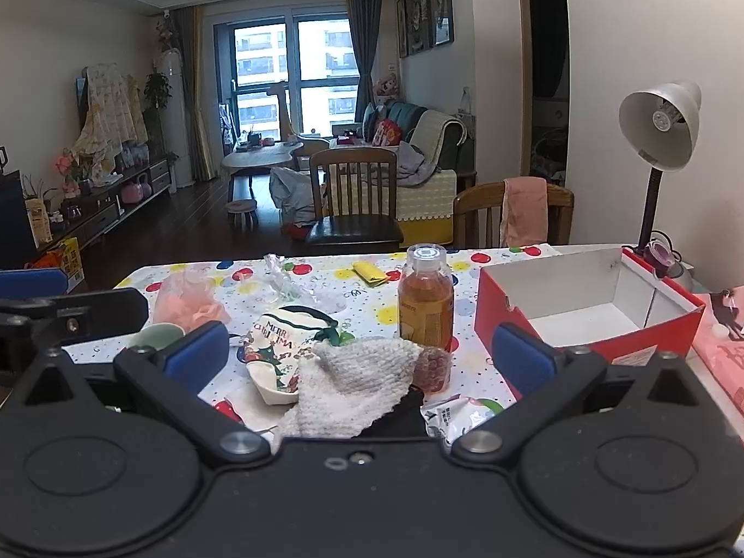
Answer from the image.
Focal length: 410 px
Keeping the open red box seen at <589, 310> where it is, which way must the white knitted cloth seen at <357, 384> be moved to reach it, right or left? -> right
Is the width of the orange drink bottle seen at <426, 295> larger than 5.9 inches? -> no
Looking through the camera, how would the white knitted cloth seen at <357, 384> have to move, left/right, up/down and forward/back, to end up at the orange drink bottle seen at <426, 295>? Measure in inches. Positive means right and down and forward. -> 2.9, -4.0, -0.1
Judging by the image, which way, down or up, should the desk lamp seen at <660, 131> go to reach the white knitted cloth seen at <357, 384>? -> down
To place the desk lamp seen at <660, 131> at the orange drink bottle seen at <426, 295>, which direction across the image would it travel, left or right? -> left
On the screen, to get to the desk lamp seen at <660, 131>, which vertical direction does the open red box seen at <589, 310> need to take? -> up
